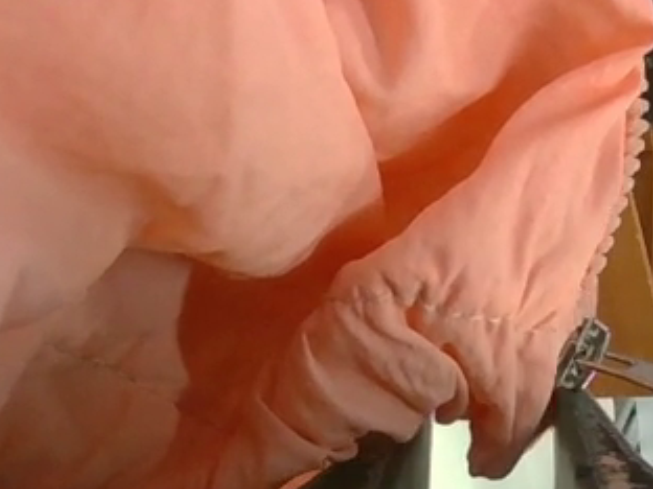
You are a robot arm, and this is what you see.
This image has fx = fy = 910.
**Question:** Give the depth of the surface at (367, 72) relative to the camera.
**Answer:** 11.3 cm.

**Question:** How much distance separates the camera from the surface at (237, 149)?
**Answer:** 9.9 cm.

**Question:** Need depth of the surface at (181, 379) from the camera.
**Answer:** 12.2 cm.

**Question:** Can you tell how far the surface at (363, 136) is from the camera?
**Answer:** 11.2 cm.

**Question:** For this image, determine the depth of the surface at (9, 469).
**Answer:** 11.1 cm.

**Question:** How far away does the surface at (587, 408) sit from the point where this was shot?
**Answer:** 12.4 cm.

